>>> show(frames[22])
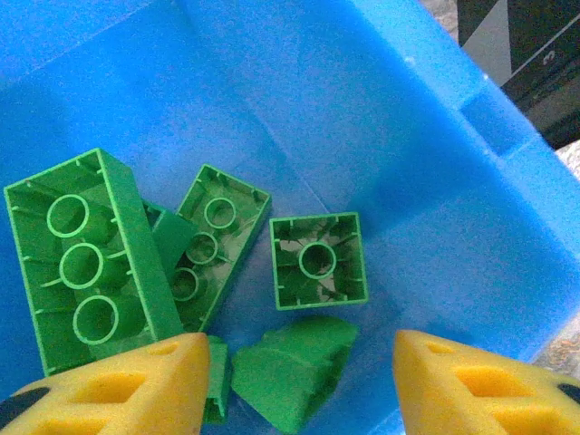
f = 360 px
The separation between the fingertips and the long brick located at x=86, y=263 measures 2.7 inches.
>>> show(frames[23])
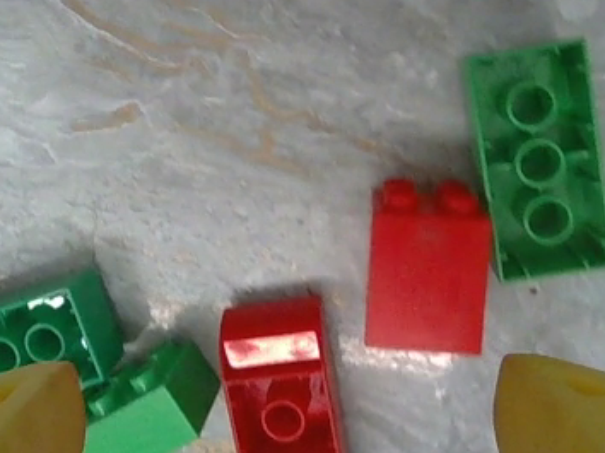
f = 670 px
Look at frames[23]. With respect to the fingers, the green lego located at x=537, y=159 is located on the right.
